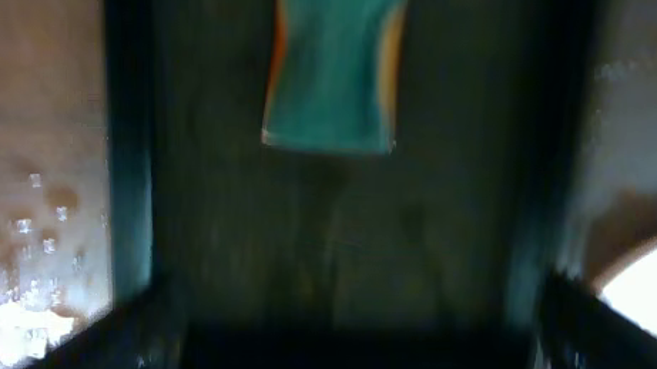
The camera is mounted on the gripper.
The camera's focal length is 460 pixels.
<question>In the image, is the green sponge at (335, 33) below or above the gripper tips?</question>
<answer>Above.</answer>
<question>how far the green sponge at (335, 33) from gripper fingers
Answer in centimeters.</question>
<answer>13.8 centimetres.</answer>
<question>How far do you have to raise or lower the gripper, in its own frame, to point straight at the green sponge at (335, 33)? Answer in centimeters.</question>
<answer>Up: 2.0 centimetres.</answer>
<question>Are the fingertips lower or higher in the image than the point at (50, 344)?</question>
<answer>Higher.</answer>
